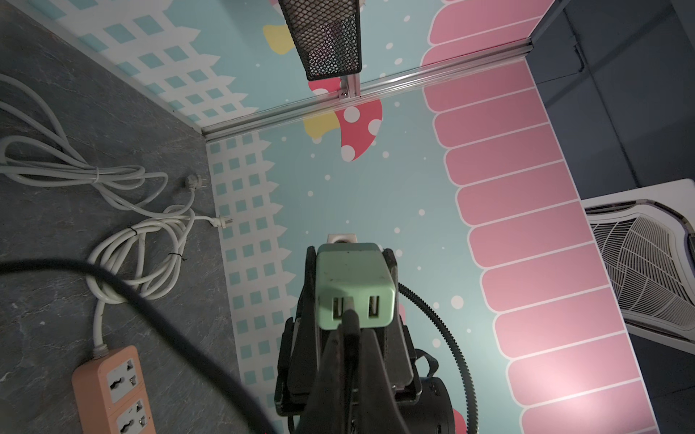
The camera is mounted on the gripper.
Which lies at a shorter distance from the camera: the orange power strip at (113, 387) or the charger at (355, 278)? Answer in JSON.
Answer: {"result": "charger"}
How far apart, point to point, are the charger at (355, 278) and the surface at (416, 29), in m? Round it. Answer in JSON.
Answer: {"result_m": 0.63}
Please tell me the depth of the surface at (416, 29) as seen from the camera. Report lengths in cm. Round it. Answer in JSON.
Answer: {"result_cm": 56}
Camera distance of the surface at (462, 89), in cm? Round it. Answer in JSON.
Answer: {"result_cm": 69}
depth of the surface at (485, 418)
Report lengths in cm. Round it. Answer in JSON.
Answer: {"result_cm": 57}
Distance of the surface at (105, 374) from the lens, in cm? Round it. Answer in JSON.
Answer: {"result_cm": 28}
